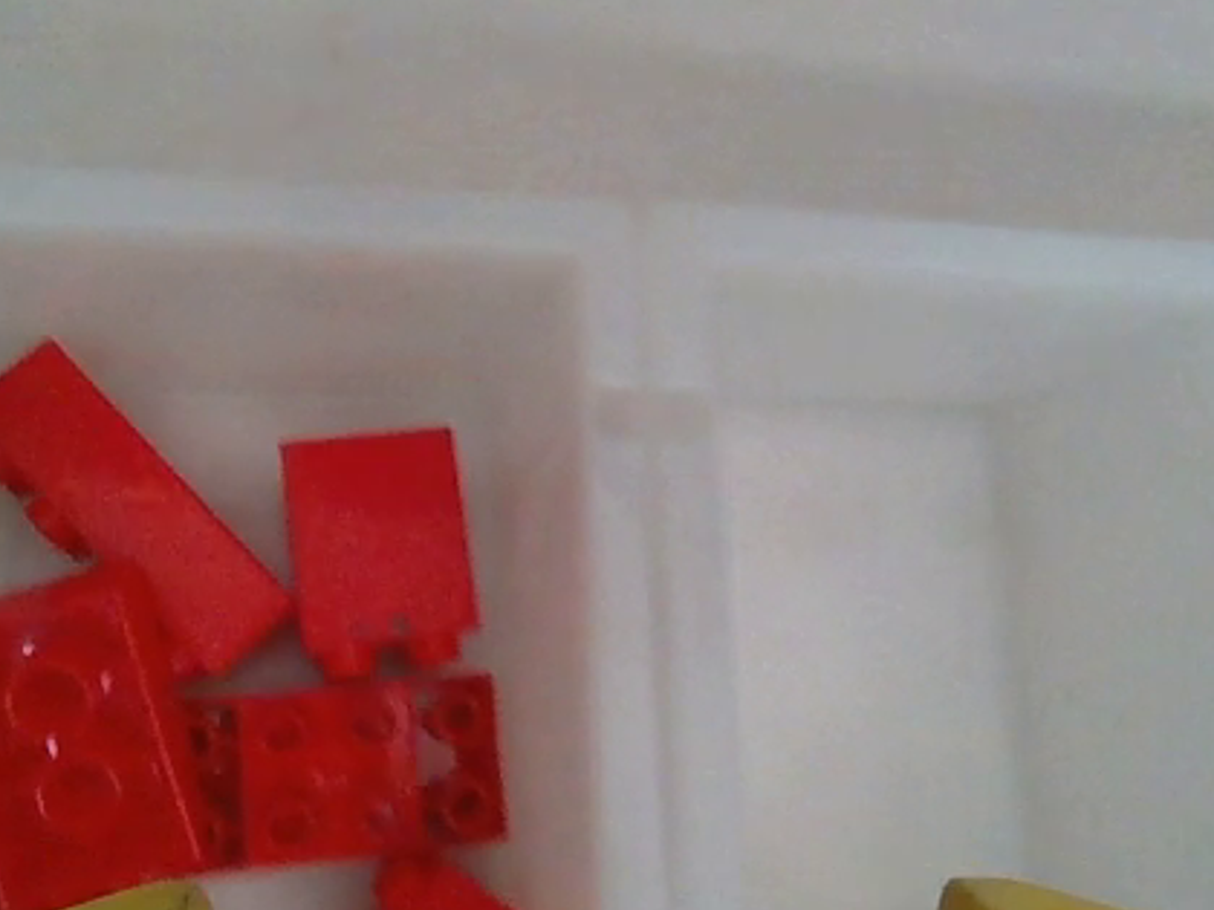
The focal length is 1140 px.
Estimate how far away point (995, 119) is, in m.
0.291
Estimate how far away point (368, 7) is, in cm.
25.7
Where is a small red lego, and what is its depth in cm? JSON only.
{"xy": [50, 440], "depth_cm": 19.2}
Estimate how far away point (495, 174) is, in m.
0.257
